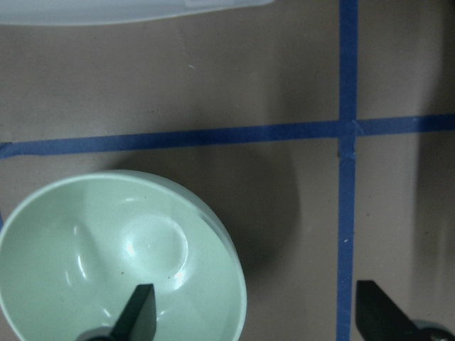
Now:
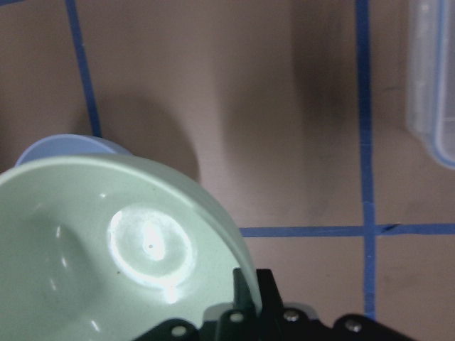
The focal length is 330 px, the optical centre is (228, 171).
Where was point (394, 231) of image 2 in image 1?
[4, 154]
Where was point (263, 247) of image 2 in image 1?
out of view
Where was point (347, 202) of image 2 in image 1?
out of view
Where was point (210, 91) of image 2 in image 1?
out of view
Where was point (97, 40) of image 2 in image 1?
out of view
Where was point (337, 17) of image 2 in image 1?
out of view
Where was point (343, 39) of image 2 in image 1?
out of view
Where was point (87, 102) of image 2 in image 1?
out of view
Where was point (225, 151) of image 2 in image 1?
out of view
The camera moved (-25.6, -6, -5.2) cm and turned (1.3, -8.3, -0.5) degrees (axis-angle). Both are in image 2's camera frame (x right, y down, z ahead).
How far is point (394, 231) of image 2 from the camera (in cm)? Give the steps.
Match in image 1: (4, 154)
Lens distortion: small
Corrected for the turn = (4, 154) rotated by (-1.3, 8.3, 0.5) degrees = (68, 161)
Disparity in x = 68 - 394 = -326 px
Pixels from centre = 68 - 228 = -160 px
Depth = (focal length * move right - pixels from centre * move ahead) / disparity = (330 * (-25.6) - (-160) * (-5.2)) / (-326) = (-8448 - 832) / (-326) = -9280 / (-326) = 28.5 cm
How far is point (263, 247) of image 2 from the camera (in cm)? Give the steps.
Match in image 1: out of view, so can't triangulate
Depth: about 31.4 cm
